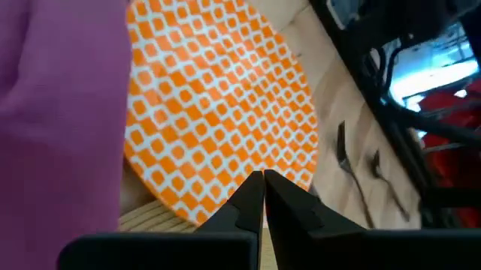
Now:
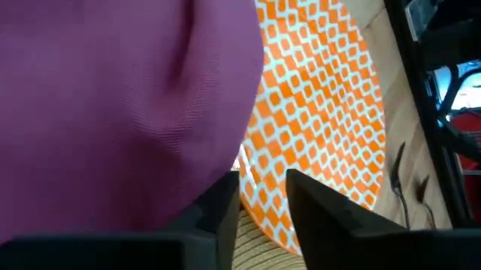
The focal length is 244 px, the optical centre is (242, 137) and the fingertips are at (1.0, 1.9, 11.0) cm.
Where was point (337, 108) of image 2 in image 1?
[261, 98]
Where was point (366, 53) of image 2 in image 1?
[283, 45]
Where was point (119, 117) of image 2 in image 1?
out of view
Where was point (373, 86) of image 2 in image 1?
[296, 73]
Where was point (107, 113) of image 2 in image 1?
out of view
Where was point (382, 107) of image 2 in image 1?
[309, 92]
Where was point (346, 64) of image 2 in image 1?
[266, 57]
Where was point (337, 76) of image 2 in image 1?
[258, 69]
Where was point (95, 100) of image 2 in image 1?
out of view
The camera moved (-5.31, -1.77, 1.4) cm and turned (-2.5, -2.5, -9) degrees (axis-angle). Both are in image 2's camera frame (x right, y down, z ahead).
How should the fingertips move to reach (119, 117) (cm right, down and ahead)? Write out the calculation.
In image 1: out of view, so can't triangulate
Depth ~ 9.3 cm
Right of the camera = (x - centre x) * depth / focal length = (119 - 242) * 9.3 / 244 = -4.7 cm
Down from the camera = (y - centre y) * depth / focal length = (117 - 137) * 9.3 / 244 = -0.8 cm
Offset = (right, down, depth) - fingertips = (-4.7, -0.8, 9.3) - (1.0, 1.9, 11.0) = (-5.7, -2.7, -1.7) cm
Is that point where the fingertips would close? no
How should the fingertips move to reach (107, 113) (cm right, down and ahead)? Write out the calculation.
In image 1: out of view, so can't triangulate
Depth ~ 9.3 cm
Right of the camera = (x - centre x) * depth / focal length = (107 - 242) * 9.3 / 244 = -5.1 cm
Down from the camera = (y - centre y) * depth / focal length = (113 - 137) * 9.3 / 244 = -0.9 cm
Offset = (right, down, depth) - fingertips = (-5.1, -0.9, 9.3) - (1.0, 1.9, 11.0) = (-6.1, -2.8, -1.7) cm
Is that point where the fingertips would close? no
